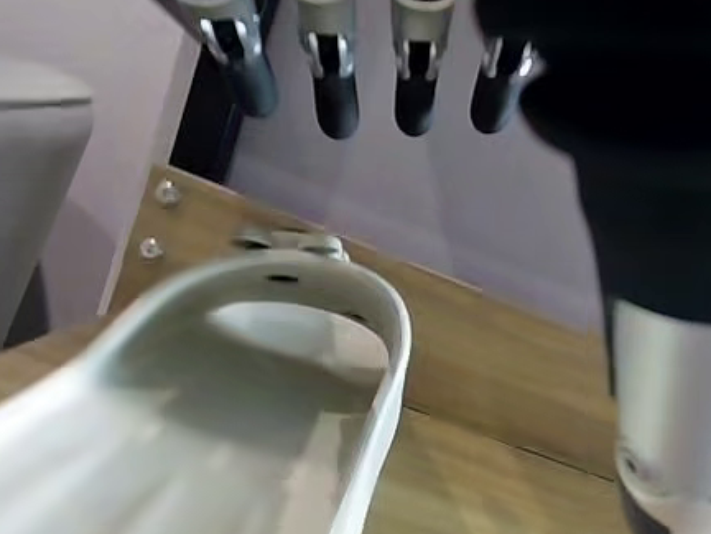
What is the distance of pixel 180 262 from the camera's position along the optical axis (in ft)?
1.025

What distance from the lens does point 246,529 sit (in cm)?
13.7

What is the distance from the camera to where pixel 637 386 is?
0.238 ft

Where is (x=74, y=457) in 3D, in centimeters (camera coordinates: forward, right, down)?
(14.9, -8.1, 5.5)

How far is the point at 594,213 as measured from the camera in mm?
65

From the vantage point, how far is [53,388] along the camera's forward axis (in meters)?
0.170

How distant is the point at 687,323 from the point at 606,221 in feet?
0.056

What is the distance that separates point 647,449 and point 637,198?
43mm

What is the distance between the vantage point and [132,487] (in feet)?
0.470

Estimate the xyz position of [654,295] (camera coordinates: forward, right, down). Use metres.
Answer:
(0.065, 0.039, 0.004)

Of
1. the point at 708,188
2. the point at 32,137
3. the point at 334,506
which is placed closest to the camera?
the point at 708,188

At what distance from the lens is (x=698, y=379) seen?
6.6 centimetres

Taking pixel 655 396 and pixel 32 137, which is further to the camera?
pixel 32 137

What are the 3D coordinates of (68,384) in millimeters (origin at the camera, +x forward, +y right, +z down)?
(174, -95, 40)

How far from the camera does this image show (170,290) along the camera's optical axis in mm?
213

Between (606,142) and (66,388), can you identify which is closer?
(606,142)

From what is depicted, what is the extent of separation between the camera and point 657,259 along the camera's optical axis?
0.062 meters

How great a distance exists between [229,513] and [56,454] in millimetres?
53

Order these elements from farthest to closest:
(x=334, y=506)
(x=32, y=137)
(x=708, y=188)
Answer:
(x=32, y=137), (x=334, y=506), (x=708, y=188)

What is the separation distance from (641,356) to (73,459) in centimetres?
15.0

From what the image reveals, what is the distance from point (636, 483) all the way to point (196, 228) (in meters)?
0.274

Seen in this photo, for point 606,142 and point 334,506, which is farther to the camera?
point 334,506

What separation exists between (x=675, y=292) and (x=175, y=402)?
0.165 metres
